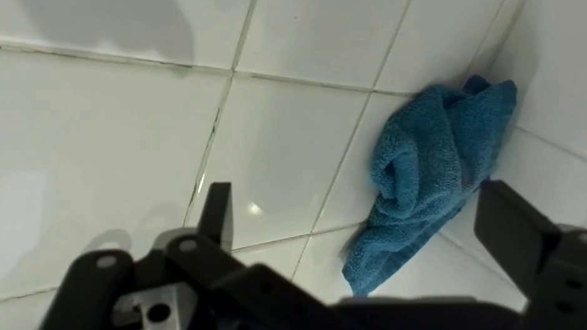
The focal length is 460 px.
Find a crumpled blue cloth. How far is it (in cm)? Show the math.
Location: (425, 166)
Edges: (347, 255), (491, 84)
Span in pixels = √((491 − 347)² + (255 − 84)²) = 224 px
Actual span ≈ 16.8 cm
Distance = focal length × actual span ÷ span in pixels = 460 × 16.8 ÷ 224 = 34.5 cm
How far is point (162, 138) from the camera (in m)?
0.20
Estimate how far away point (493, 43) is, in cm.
35.0
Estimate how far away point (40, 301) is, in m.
0.20
